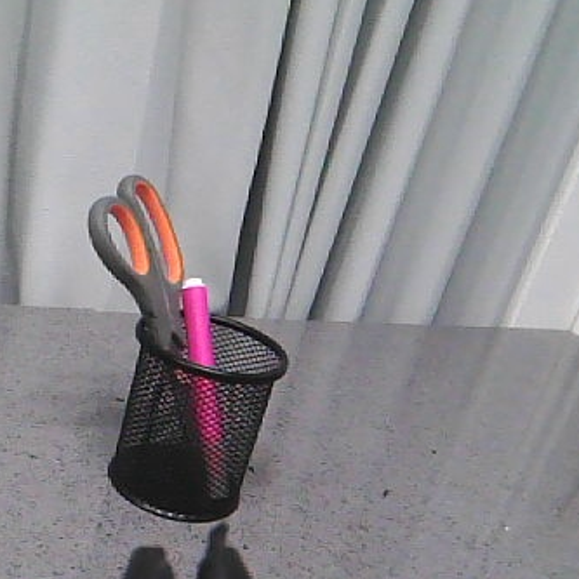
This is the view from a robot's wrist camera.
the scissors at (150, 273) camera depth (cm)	47.4
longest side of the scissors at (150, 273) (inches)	3.3
